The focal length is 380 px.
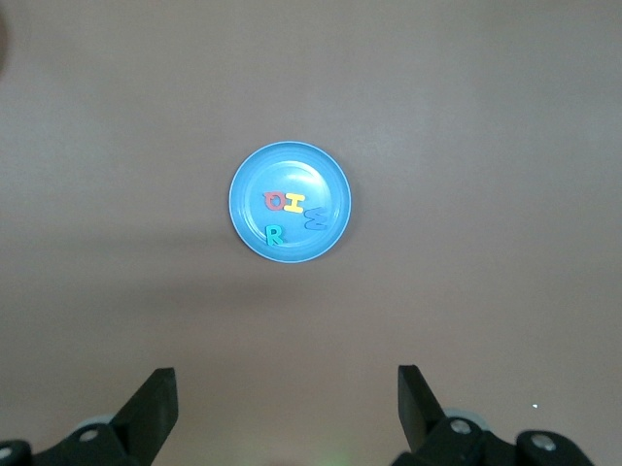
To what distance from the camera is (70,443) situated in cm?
10.0

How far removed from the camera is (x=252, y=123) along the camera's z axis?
2.019 feet

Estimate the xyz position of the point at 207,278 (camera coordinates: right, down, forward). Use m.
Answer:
(-0.182, 0.075, 0.649)

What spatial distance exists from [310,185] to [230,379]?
0.37 meters

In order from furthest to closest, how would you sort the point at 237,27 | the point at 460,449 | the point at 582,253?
1. the point at 582,253
2. the point at 237,27
3. the point at 460,449

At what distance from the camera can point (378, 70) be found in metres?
0.61

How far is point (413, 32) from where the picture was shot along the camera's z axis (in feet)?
1.98

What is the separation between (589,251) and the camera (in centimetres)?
66.1

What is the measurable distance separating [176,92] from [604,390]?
93.4 cm

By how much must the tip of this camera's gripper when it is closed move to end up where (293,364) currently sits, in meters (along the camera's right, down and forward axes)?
(-0.023, 0.174, 0.511)

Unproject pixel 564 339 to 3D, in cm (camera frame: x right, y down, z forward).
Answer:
(46.1, 19.2, 68.3)

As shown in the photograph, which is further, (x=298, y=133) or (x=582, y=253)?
(x=582, y=253)

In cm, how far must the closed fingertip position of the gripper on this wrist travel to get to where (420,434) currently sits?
6.3

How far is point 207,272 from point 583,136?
681 mm

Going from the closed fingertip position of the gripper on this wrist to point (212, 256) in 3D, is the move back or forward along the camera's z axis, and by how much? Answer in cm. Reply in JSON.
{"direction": "forward", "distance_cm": 48.0}

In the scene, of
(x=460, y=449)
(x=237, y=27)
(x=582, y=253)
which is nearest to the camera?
(x=460, y=449)

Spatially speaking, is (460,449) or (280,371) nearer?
(460,449)

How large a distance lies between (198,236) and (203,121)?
190 millimetres

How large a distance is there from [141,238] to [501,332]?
25.93 inches

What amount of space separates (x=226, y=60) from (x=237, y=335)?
1.518ft

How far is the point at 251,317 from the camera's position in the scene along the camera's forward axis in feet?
2.17

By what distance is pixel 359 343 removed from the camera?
67.3 cm

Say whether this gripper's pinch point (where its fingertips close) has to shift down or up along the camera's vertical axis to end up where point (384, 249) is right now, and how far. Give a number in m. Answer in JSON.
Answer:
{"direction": "up", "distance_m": 0.033}

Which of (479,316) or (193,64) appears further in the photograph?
(479,316)

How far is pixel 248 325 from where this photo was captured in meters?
0.66

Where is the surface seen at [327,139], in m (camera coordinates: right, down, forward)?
(0.023, -0.158, 0.622)

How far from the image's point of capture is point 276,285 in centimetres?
65.4
